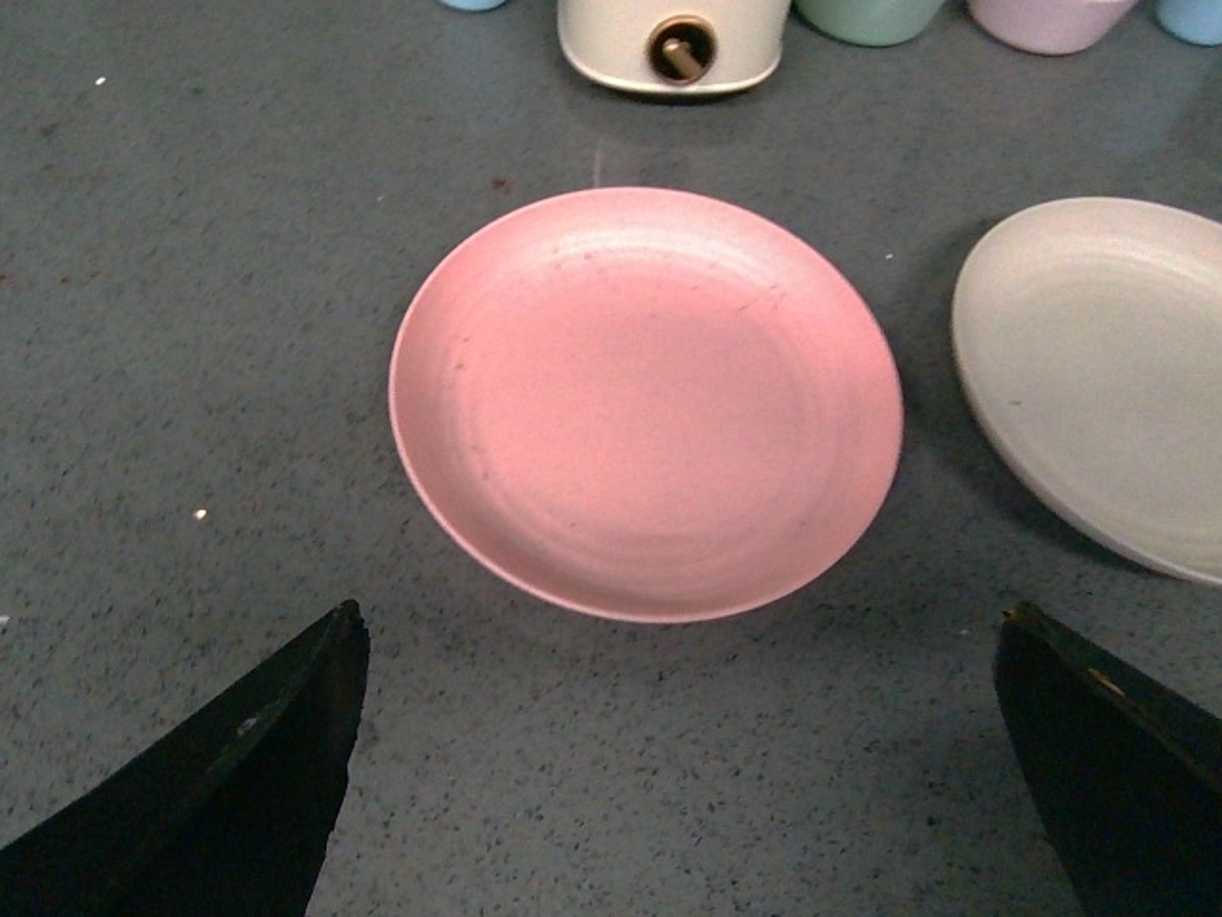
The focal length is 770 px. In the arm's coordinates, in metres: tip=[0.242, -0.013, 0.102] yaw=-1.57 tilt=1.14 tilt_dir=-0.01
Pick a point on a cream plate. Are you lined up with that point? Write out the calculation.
Cream plate: at (1100, 375)
Where the gripper would land if lowered straight down: (610, 858)
Gap right in the image ≈ 0.239 m
Gap up in the image ≈ 0.215 m
Image right, in the arm's axes = (cos(yaw), sin(yaw)) = (cos(-1.57), sin(-1.57)) = (0.001, -1.000)
Image up, in the arm's axes = (-sin(yaw), cos(yaw)) = (1.000, 0.001)
Move = gap right * image right + gap up * image up = 0.239 * (0.001, -1.000) + 0.215 * (1.000, 0.001) = (0.215, -0.239) m
Target = tip + move = (0.242, -0.013) + (0.215, -0.239) = (0.457, -0.252) m
Length of the move = sqrt(0.215^2 + (-0.239)^2) = 0.321 m
Lined up (within 0.02 m)? 0.321 >= 0.02, so no
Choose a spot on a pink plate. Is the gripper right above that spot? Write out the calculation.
Pink plate: at (648, 402)
Where the gripper would land if lowered straight down: (610, 858)
Gap right in the image ≈ 0.014 m
Gap up in the image ≈ 0.191 m
Image right, in the arm's axes = (cos(yaw), sin(yaw)) = (cos(-1.57), sin(-1.57)) = (0.001, -1.000)
Image up, in the arm's axes = (-sin(yaw), cos(yaw)) = (1.000, 0.001)
Move = gap right * image right + gap up * image up = 0.014 * (0.001, -1.000) + 0.191 * (1.000, 0.001) = (0.191, -0.014) m
Target = tip + move = (0.242, -0.013) + (0.191, -0.014) = (0.433, -0.027) m
Length of the move = sqrt(0.191^2 + (-0.014)^2) = 0.192 m
Lined up (within 0.02 m)? 0.192 >= 0.02, so no
